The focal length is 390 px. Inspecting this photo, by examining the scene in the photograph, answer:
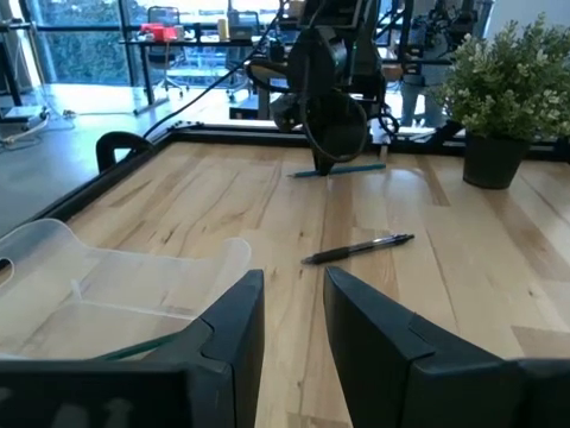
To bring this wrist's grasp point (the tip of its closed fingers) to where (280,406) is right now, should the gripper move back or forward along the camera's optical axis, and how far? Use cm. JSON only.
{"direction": "forward", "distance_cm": 14.8}

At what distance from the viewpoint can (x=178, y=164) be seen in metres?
0.664

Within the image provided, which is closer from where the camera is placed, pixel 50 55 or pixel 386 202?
pixel 386 202

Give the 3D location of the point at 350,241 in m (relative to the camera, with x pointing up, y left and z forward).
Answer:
(-0.032, -0.075, 0.450)

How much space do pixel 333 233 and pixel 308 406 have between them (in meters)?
0.235

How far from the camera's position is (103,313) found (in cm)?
32.9

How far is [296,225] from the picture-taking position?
18.94 inches

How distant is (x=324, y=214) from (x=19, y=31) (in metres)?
4.968

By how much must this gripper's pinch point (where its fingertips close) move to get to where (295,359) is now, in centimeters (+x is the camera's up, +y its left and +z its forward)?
(-9.1, -0.5, 18.4)

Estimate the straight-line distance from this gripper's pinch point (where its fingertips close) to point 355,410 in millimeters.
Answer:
37

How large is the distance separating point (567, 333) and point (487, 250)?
12.6 centimetres

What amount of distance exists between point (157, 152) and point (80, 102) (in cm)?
436.8

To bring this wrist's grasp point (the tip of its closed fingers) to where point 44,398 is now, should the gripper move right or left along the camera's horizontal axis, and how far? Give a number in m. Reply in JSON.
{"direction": "left", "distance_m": 0.025}

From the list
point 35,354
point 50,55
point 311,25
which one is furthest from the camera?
point 50,55

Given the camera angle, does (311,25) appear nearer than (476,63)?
Yes

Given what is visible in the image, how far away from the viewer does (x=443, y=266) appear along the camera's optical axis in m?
0.411

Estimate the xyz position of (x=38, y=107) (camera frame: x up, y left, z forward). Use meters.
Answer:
(1.123, 2.599, 3.854)

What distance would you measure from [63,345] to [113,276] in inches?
3.67

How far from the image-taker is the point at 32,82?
4.345 metres

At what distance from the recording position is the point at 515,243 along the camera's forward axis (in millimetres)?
457

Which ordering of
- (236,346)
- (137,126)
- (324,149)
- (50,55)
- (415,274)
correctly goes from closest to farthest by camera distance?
1. (236,346)
2. (415,274)
3. (324,149)
4. (137,126)
5. (50,55)

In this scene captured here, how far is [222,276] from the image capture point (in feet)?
1.253

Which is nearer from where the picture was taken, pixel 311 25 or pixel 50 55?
pixel 311 25

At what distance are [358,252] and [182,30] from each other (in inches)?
162.03

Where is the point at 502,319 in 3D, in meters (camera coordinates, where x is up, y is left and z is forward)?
(-0.091, -0.187, 0.343)

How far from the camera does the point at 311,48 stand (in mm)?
448

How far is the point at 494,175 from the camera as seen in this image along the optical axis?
22.85 inches
